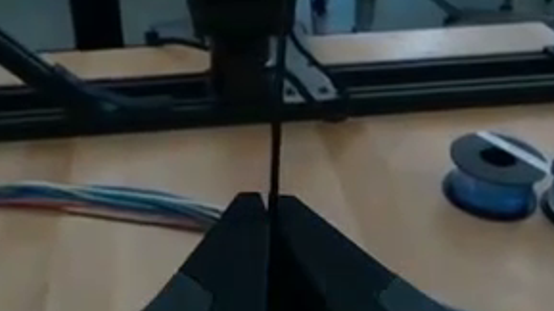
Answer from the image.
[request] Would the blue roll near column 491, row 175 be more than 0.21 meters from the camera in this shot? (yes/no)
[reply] Yes
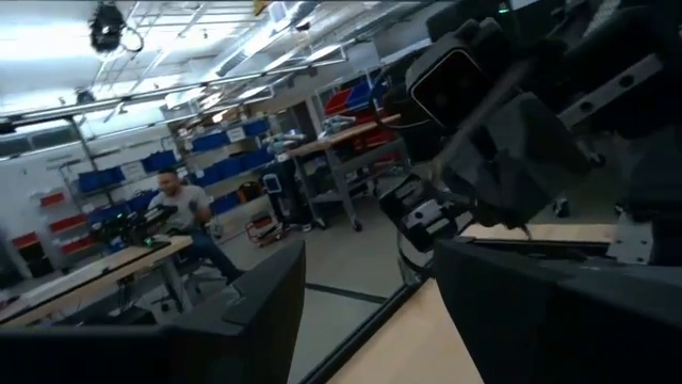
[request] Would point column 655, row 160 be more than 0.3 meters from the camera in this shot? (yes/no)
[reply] Yes
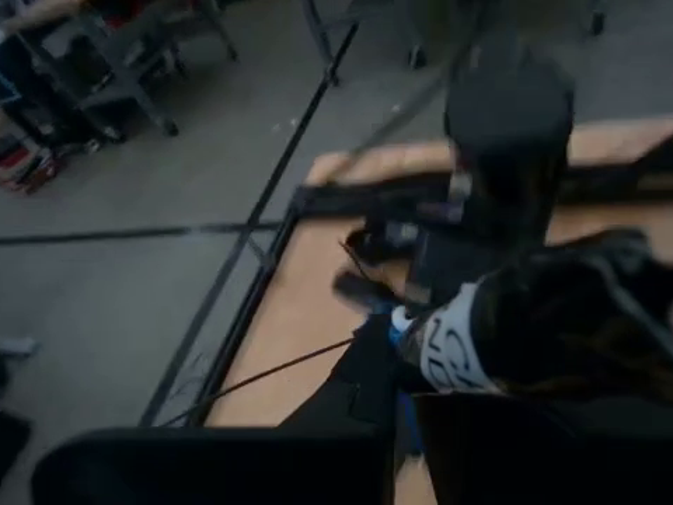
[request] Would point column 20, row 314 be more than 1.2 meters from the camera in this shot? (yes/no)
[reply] Yes
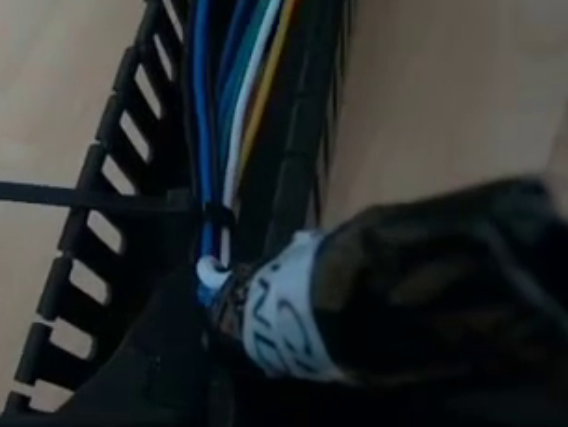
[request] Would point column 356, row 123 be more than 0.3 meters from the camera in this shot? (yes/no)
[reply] No
